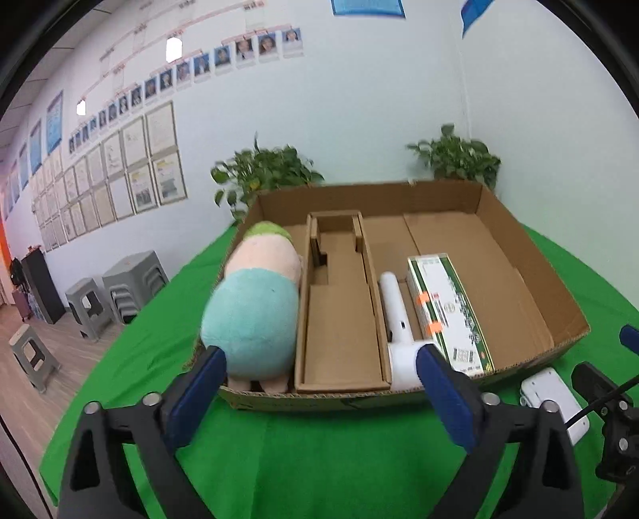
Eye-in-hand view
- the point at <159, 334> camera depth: 37.8 centimeters
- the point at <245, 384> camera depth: 22.6 centimeters
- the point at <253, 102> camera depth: 101.6 centimeters
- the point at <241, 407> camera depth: 23.0 centimeters
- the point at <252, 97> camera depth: 100.2 centimeters
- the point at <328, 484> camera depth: 15.6 centimeters
